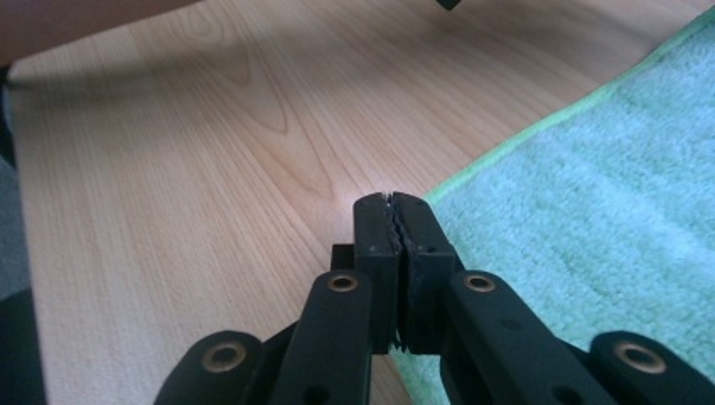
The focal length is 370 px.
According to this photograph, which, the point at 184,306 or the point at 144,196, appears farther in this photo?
the point at 144,196

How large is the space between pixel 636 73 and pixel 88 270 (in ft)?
0.776

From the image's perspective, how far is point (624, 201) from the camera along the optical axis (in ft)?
0.422

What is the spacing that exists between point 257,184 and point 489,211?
0.281 ft

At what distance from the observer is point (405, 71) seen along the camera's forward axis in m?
0.173

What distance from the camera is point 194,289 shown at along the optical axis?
0.384 feet

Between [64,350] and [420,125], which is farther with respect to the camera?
[420,125]

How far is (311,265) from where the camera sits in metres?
0.120

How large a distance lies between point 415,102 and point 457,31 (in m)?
0.059

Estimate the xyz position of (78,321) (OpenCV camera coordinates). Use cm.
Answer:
(-8.6, 3.7, 11.3)

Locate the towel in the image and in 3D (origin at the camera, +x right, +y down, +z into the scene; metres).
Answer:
(607, 194), at (0.090, -0.003, 0.130)

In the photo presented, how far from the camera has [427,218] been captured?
0.292ft

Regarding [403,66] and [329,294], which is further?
[403,66]

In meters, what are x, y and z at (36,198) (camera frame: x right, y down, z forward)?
(-0.123, -0.001, 0.140)

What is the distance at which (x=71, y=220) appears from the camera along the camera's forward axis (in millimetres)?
134

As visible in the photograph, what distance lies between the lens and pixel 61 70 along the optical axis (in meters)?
0.184

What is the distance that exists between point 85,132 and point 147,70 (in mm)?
44

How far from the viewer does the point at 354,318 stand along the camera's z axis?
0.201ft
